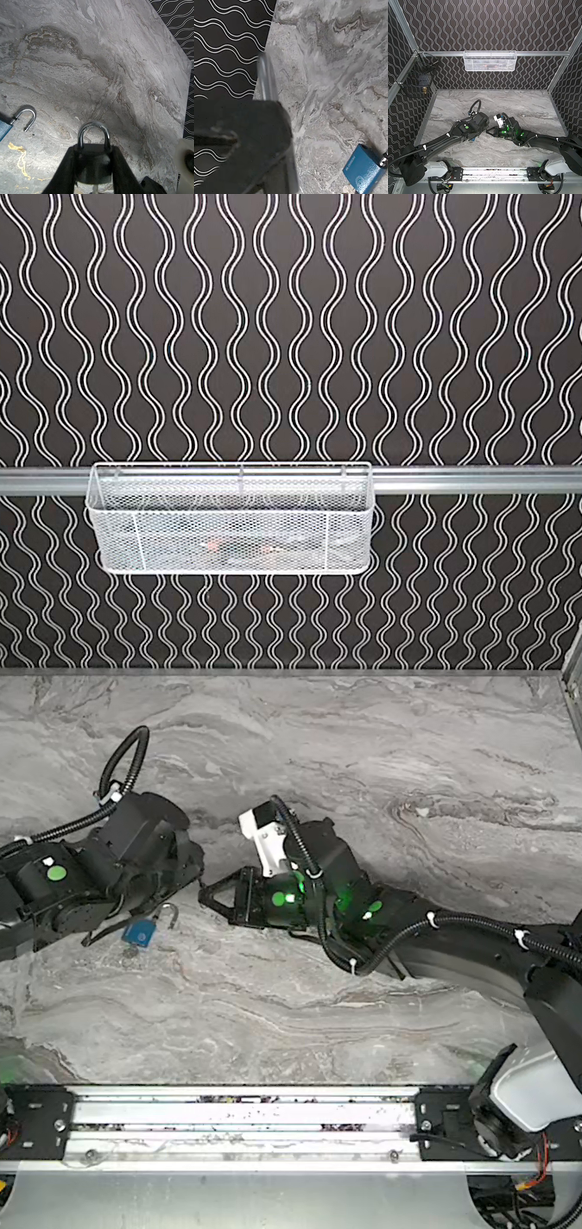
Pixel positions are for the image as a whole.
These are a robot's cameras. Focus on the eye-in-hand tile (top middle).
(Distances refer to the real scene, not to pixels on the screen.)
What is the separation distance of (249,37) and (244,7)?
2.40 inches

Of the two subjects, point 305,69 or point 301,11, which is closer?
point 305,69

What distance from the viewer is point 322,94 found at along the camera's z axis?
0.344 metres

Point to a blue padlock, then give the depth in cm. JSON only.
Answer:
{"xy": [365, 171], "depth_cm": 22.9}

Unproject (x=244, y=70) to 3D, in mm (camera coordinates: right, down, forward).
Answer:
(-117, -56, 631)

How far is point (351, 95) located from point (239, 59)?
1.290ft

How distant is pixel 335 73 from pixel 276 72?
182 millimetres

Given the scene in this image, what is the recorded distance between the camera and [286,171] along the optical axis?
2.96 inches

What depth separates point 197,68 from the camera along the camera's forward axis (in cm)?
58.1

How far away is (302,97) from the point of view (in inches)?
15.28

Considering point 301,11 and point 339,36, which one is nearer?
point 339,36

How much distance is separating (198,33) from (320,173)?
1.382ft

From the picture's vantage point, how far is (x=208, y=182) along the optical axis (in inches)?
2.62

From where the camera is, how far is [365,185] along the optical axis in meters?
0.226

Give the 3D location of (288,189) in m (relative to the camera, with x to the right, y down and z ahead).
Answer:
(-0.001, 0.028, 0.075)

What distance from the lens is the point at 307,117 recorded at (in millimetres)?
362

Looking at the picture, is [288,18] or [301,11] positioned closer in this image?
[301,11]

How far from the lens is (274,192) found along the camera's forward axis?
0.074 metres
